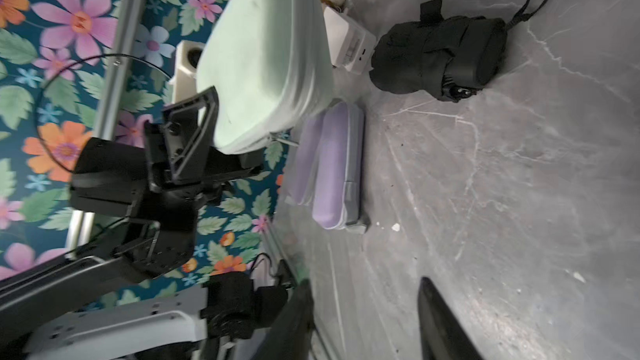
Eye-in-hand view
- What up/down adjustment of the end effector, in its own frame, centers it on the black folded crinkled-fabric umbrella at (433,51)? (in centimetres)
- 4.8cm up.
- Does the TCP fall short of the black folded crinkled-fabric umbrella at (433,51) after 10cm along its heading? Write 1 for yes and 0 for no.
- 1
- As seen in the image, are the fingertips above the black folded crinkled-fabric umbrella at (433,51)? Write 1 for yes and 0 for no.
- 0.
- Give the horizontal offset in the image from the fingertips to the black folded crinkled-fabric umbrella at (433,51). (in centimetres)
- 7.0cm to the right.
